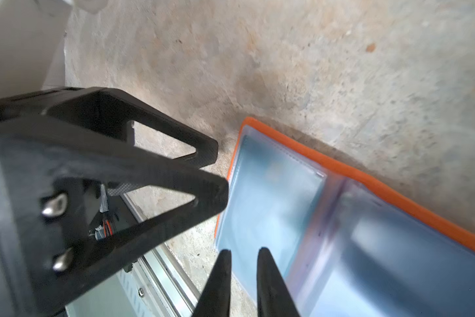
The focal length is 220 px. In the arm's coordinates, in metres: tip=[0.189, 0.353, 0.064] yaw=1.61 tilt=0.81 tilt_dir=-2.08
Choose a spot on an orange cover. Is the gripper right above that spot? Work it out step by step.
Orange cover: at (458, 234)
Where the gripper would land: (284, 227)
Gap right in the image ≈ 0.069 m
Gap up in the image ≈ 0.017 m (measured parallel to the ground, though from here the point appears below the landing spot)
Image right, in the arm's axes = (cos(yaw), sin(yaw)) = (cos(1.61), sin(1.61)) = (-0.039, 0.999)
Image up, in the arm's axes = (-sin(yaw), cos(yaw)) = (-0.999, -0.039)
Move = gap right × image right + gap up × image up = 0.069 × (-0.039, 0.999) + 0.017 × (-0.999, -0.039) = (-0.020, 0.068) m
Goal = tip + move = (0.189, 0.353) + (-0.020, 0.068) = (0.169, 0.421) m
Length of the move = √((-0.020)² + 0.068²) = 0.071 m
Lined up (within 0.02 m)? 0.071 ≥ 0.02, so no
